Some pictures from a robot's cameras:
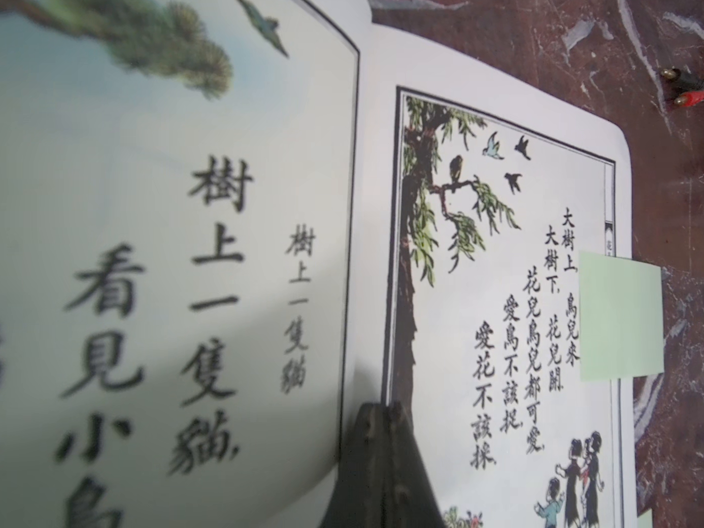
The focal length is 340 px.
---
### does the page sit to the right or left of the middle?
Left

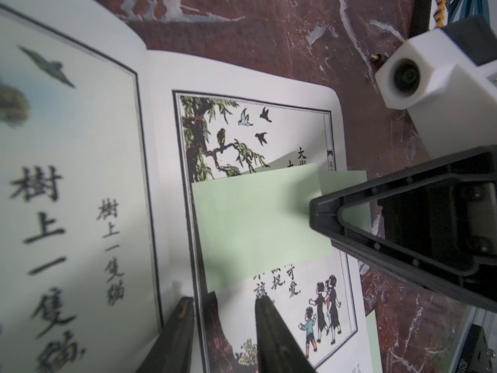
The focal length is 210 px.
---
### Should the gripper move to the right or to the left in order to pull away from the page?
Right

